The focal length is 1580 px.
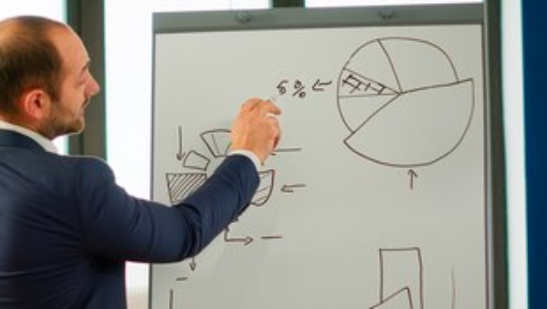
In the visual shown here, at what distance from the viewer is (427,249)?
364 centimetres

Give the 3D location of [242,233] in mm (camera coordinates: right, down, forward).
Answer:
(-71, 184, 3658)

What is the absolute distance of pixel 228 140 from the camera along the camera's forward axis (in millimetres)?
3722

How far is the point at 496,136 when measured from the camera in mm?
6035

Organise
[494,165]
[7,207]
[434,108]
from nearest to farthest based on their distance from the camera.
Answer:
[7,207], [434,108], [494,165]

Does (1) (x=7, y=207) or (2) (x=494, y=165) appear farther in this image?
(2) (x=494, y=165)

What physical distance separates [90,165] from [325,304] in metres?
0.76

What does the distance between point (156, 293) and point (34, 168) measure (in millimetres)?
604

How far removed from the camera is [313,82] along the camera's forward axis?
3.76m

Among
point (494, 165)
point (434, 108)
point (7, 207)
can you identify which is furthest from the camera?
point (494, 165)

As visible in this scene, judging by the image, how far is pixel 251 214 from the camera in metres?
3.67

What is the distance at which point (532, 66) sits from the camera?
596cm

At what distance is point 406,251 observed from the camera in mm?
3644

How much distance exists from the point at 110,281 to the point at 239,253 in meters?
0.50

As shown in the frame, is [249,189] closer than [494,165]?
Yes

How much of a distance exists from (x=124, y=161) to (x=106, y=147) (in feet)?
0.27

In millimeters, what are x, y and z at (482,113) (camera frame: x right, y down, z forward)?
(481, -93, 3681)

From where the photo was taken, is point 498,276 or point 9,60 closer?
point 9,60

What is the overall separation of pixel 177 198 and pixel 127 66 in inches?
76.7

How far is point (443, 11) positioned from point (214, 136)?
614mm

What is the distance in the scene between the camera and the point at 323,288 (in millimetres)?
3646

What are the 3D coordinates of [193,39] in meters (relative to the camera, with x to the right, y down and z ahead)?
(-0.19, -0.27, 3.79)

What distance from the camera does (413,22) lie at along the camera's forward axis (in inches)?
148
